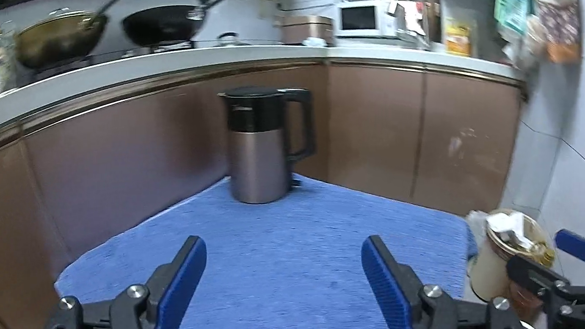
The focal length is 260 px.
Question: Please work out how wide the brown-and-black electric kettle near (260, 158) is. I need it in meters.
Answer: 0.185 m

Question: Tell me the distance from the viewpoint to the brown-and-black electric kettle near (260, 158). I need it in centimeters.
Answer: 53.5 cm

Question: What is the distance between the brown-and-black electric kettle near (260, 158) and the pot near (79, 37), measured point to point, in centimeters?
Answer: 56.5 cm

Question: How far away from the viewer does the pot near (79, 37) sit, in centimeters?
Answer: 43.6 cm

